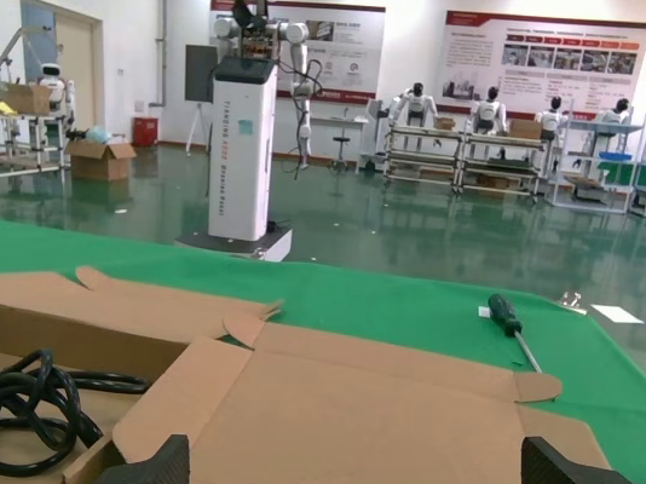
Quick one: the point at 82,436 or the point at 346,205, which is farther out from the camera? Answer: the point at 346,205
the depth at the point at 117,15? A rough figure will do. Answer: 6.3m
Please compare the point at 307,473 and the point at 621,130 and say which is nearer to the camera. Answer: the point at 307,473
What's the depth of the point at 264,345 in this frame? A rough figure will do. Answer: 0.5m
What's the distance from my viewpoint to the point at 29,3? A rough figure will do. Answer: 5.3m
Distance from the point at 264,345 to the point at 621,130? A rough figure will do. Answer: 6.3m
